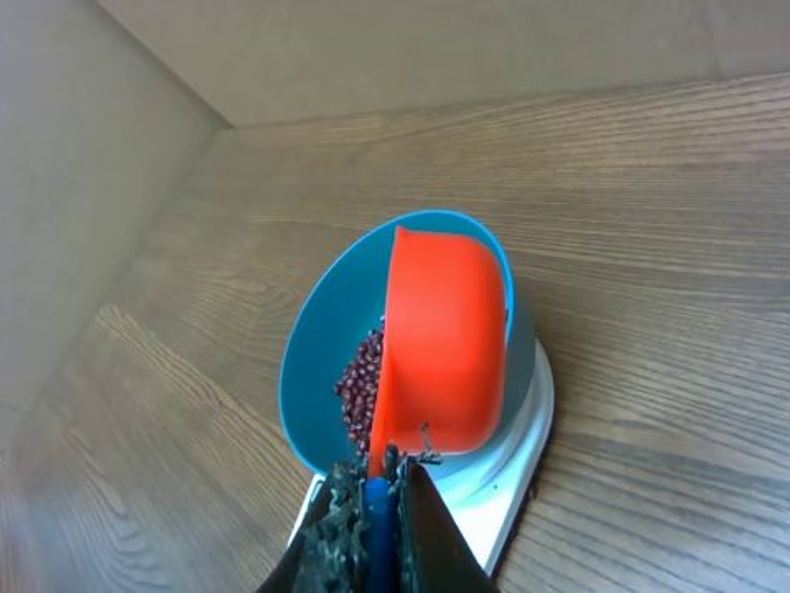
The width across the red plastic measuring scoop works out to 3.0 cm.
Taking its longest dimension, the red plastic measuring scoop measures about 5.5 cm.
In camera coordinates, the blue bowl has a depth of 37.8 cm.
